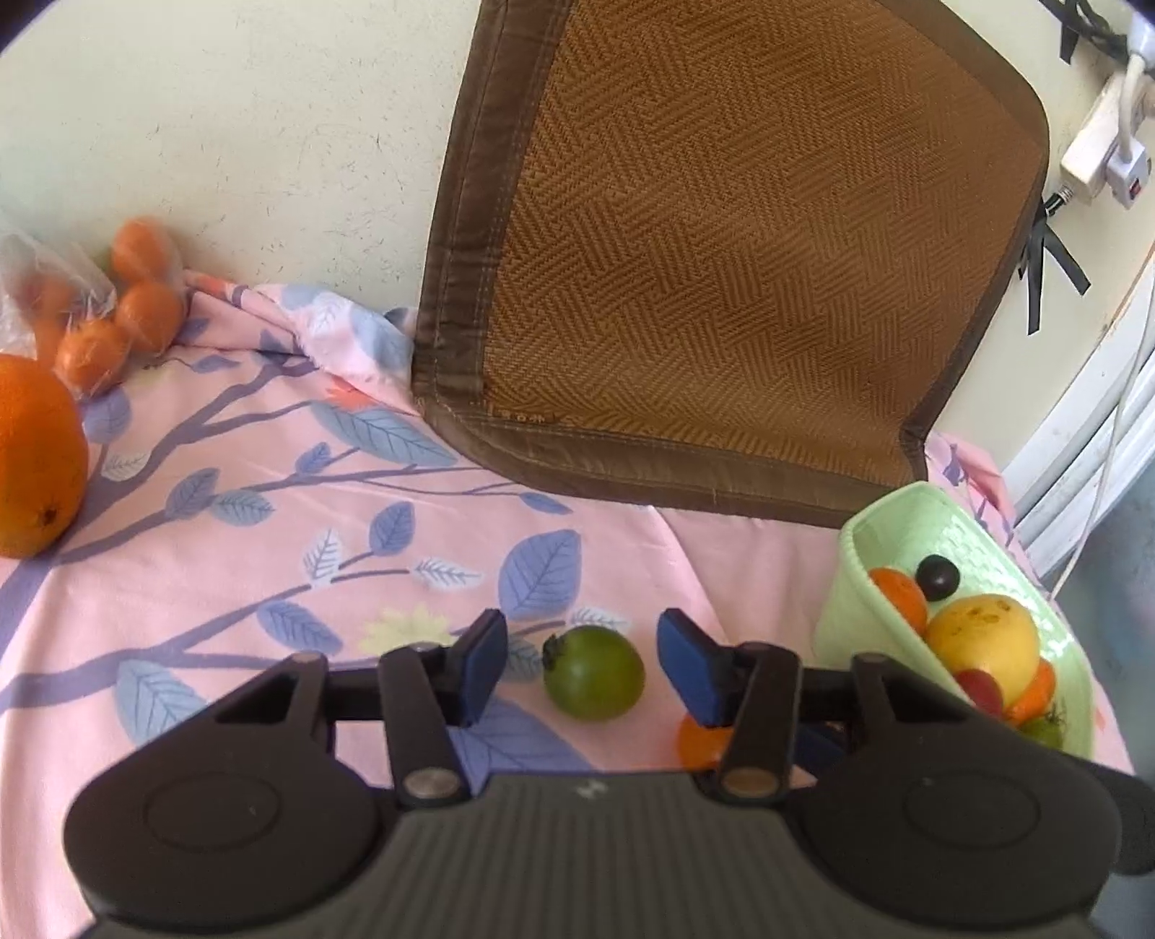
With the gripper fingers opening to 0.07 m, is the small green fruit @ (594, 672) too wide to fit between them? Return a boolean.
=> False
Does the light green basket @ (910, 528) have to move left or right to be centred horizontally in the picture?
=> Left.
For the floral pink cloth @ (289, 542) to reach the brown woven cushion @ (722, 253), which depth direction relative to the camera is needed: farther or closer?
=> Farther.
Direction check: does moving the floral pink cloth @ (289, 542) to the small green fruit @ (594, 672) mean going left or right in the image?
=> Right.
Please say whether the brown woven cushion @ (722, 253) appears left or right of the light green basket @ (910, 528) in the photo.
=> Left.
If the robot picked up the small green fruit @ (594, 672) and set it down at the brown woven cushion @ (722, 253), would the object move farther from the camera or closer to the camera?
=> Farther.
